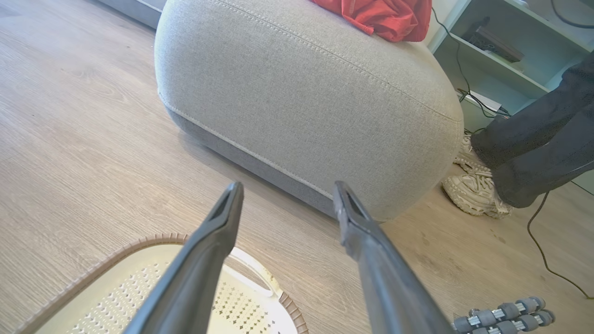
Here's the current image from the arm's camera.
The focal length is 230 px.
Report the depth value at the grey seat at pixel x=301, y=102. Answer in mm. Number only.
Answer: 358
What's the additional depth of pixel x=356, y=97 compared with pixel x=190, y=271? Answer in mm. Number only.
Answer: 268
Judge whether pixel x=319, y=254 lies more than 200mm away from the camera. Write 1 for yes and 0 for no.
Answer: 1
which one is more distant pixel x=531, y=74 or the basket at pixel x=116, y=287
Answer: pixel x=531, y=74
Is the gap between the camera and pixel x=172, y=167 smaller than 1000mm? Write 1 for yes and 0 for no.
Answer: 1
